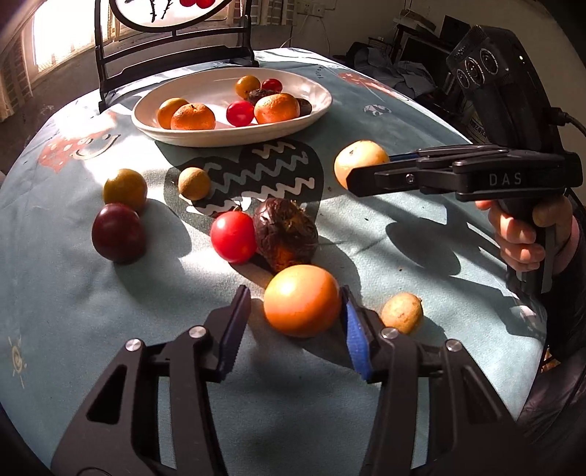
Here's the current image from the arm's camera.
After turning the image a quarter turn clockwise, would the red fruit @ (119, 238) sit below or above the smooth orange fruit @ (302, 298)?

above

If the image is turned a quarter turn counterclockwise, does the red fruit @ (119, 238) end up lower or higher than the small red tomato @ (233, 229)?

lower

